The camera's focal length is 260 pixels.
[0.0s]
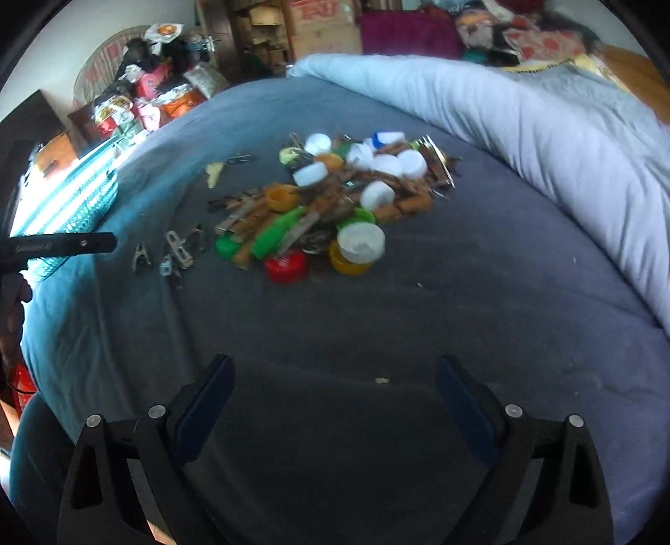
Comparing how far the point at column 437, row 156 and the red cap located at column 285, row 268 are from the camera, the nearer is the red cap located at column 285, row 268.
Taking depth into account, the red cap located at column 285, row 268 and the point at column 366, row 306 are 0.060 m apart.
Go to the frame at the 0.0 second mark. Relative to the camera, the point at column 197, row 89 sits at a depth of 1.304 m.
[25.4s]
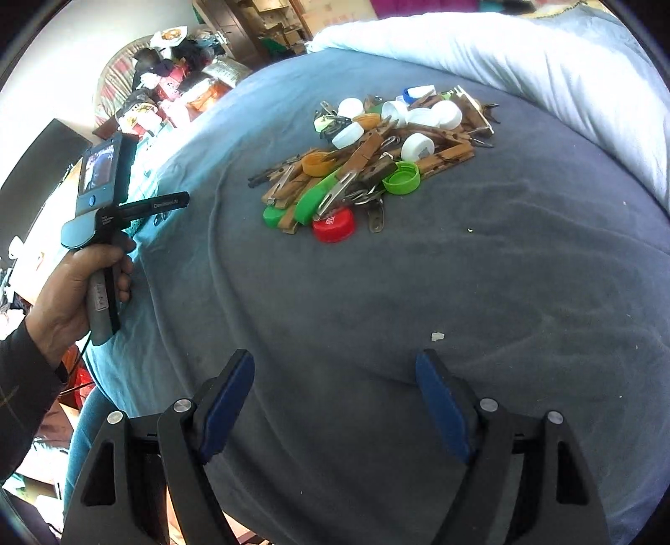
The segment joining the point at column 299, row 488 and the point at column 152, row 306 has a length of 0.211 m.
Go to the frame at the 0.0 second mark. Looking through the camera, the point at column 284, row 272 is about 0.174 m away.
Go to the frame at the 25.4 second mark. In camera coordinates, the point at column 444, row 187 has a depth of 0.170 m.
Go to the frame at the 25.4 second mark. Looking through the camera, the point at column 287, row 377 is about 0.135 m away.
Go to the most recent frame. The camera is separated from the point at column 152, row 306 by 0.207 m.
